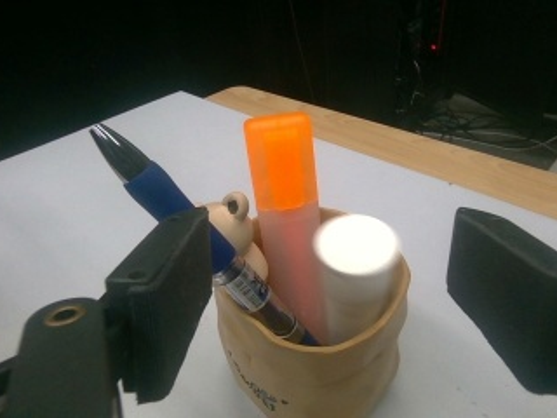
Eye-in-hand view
Q1. Kindly provide the distance between the surface at [429, 370] and the surface at [49, 162]. Use cm. Use a full sentence.
A1. The surface at [429, 370] and the surface at [49, 162] sit about 40.7 centimeters from each other.

Q2. What depth does the camera see the surface at [49, 162] at (cm)? Use a full sentence.
A2. In camera coordinates, the surface at [49, 162] has a depth of 40.6 centimeters.

Q3. Is the surface at [402, 241] or is the surface at [429, 370] the farther one from the camera? Use a full sentence.
A3. Between the surface at [402, 241] and the surface at [429, 370], the object deeper in the scene is the surface at [402, 241].

Q4. Depth check: which is nearer the camera, the surface at [68, 39] or the surface at [44, 298]? Use a full sentence.
A4. Between the surface at [68, 39] and the surface at [44, 298], the one more in the foreground is the surface at [44, 298].

Q5. Any idea how far the surface at [68, 39] is from the surface at [44, 298] (cm)? Reply in plain English.
A5. Straight-line distance, the surface at [68, 39] to the surface at [44, 298]: 76.2 centimeters.

Q6. Give me the range from the camera to the surface at [305, 303]. Use cm. Use a full sentence.
A6. Relative to the camera, the surface at [305, 303] sits at a depth of 16.6 centimeters.

Q7. How far away from the viewer does the surface at [249, 37] sit (cm)? Use a full sentence.
A7. The camera's distance to the surface at [249, 37] comes out to 121.7 centimeters.

